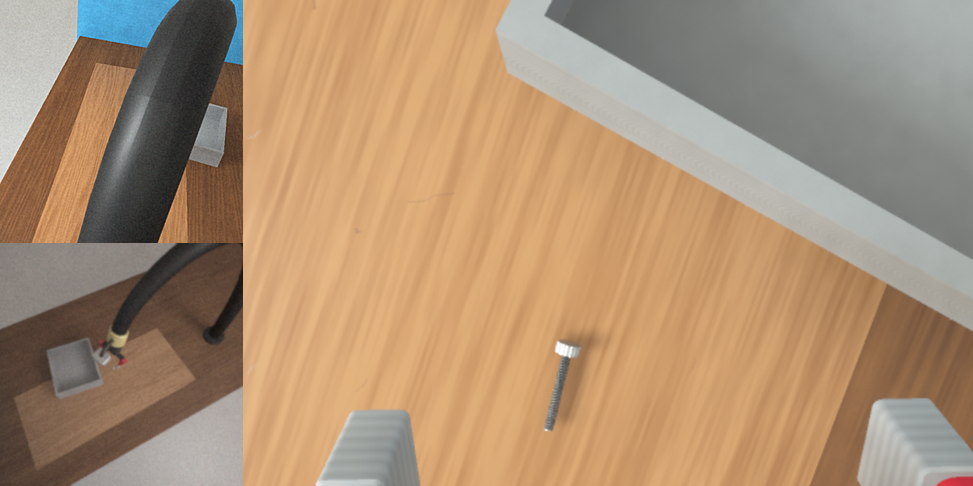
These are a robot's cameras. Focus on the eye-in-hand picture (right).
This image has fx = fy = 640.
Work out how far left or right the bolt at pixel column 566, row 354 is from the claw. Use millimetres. Just about 13 mm to the left.
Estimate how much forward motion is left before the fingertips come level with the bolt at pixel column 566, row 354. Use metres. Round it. Looks like 0.07 m.
